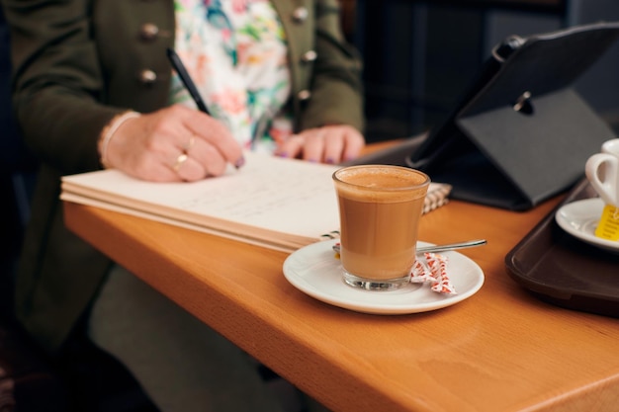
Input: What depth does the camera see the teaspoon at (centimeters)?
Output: 77.4
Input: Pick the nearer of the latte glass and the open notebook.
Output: latte glass
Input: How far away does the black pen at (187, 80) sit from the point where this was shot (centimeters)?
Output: 103.0
